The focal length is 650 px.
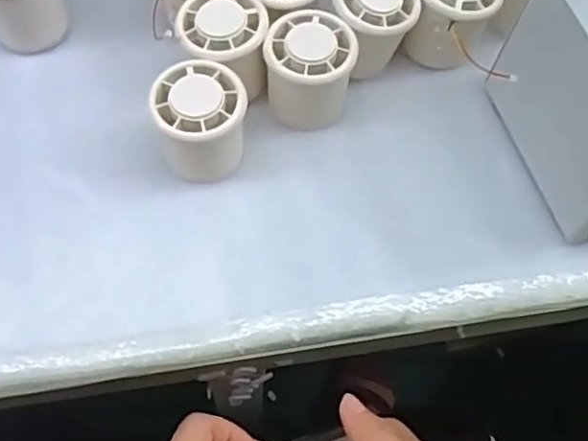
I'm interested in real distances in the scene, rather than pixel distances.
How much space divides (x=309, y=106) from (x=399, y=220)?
3.65 inches

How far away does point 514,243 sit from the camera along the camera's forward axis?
0.400 metres

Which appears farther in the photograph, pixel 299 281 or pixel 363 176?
pixel 363 176

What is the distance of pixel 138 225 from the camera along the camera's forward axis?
0.394 metres

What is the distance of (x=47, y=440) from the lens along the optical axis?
0.506 metres

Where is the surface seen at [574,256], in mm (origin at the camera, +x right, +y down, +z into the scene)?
(169, 22, 399)

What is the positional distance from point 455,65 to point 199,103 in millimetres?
191

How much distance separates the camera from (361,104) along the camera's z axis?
44.6cm

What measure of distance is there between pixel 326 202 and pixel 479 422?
93.4 centimetres

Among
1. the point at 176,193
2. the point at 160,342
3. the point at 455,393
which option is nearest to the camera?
the point at 160,342

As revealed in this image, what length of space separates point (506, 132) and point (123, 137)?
0.251m

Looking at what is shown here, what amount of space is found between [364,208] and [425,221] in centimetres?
3.9

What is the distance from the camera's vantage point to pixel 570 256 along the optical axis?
0.398 m

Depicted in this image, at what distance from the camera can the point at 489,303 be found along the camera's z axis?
0.386 m

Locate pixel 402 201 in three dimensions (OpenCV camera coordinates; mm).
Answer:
(69, -12, 419)

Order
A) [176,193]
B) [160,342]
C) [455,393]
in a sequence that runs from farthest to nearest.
[455,393], [176,193], [160,342]

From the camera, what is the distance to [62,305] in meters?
0.371

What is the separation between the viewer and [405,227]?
16.14 inches

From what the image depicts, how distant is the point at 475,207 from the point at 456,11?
0.124m

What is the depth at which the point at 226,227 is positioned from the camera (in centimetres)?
39.7

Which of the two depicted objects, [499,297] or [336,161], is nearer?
[499,297]

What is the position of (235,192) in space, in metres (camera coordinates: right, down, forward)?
(-0.037, -0.018, 0.408)

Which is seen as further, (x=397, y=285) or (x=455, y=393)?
(x=455, y=393)
